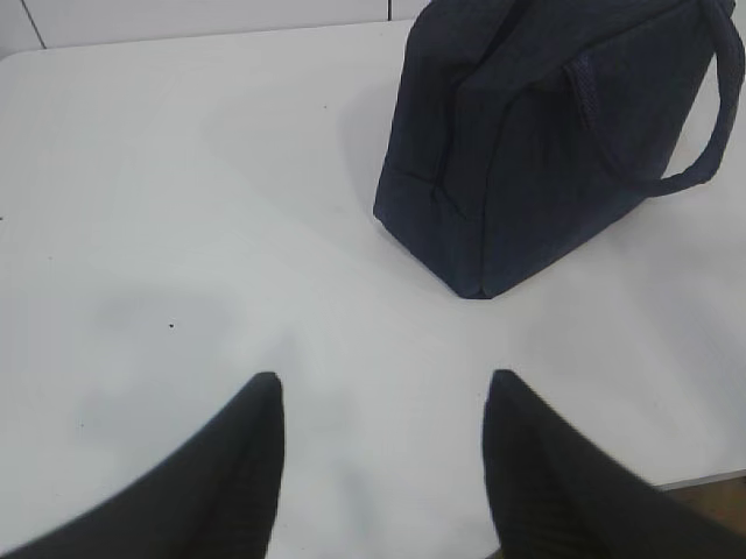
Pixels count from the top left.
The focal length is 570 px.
* **remaining stroke from fingertips to the navy fabric @ (542,110):** 9.8 inches.
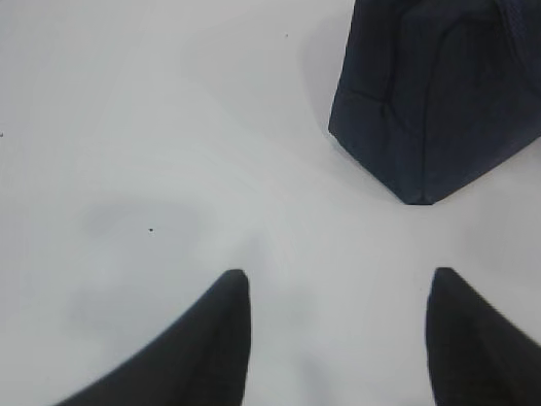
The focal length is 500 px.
* **remaining stroke from fingertips to the navy fabric @ (476,38):** 9.8 inches.
